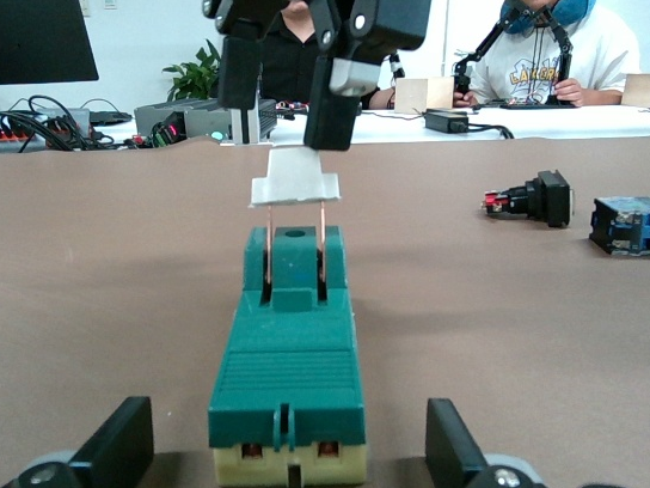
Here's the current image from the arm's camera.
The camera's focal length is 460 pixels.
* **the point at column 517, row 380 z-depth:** 18.3 cm
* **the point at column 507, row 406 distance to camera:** 17.0 cm
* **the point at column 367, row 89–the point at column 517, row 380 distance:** 13.4 cm
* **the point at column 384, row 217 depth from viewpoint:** 38.4 cm
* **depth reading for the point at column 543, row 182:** 36.2 cm
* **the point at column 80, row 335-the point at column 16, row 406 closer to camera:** the point at column 16, row 406
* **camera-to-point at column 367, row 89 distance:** 19.7 cm
